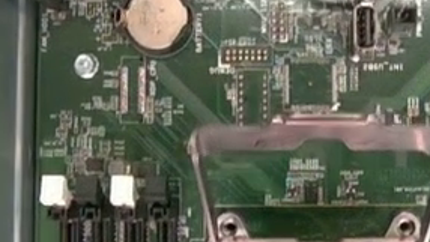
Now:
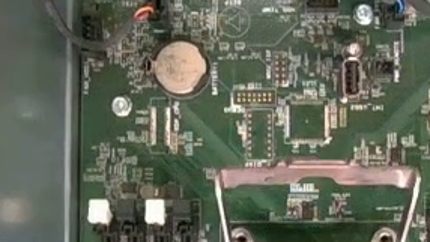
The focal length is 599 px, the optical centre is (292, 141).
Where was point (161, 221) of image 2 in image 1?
[131, 203]
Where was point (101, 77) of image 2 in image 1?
[62, 32]
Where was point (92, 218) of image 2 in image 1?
[46, 199]
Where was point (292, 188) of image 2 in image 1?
[292, 164]
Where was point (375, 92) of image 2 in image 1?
[392, 48]
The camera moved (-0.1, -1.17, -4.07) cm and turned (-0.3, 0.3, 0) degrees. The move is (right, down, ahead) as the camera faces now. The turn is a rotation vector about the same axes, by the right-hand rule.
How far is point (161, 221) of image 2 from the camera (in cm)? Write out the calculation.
Match in image 1: (131, 203)
Lens distortion: small
Without the rotation = (131, 203) rotated by (0.3, -0.3, 0) degrees = (128, 200)
Shift in x = 128 - 161 = -33 px
Pixels from centre = 128 - 292 = -164 px
Depth = (focal length · move right - pixels from centre · move ahead) / shift = (599 · (-0.1) - (-164) · (-4.07)) / (-33) = (-59.9 - 667.48) / (-33) = -727.38 / (-33) = 22.0 cm
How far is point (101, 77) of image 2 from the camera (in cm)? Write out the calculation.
Match in image 1: (62, 32)
Lens distortion: small
Without the rotation = (62, 32) rotated by (0.3, -0.3, 0) degrees = (58, 29)
Shift in y = 29 - 77 = -48 px
Pixels from centre = 29 - 141 = -112 px
Depth = (focal length · move down - pixels from centre · move ahead) / shift = (599 · (-1.17) - (-112) · (-4.07)) / (-48) = (-700.83 - 455.84) / (-48) = -1156.67 / (-48) = 24.1 cm
